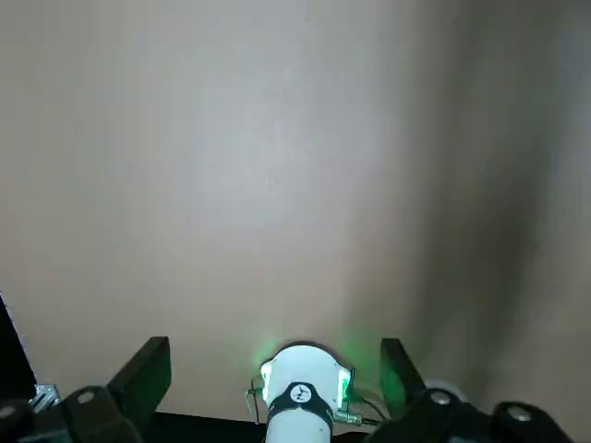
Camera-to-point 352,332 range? About 72.1 centimetres
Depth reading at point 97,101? About 58.0 centimetres
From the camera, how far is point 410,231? About 61.8 centimetres
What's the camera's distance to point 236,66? About 53.7 centimetres
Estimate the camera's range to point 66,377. About 86.9 centimetres
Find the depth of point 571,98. About 50.8 centimetres
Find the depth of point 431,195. About 58.8 centimetres
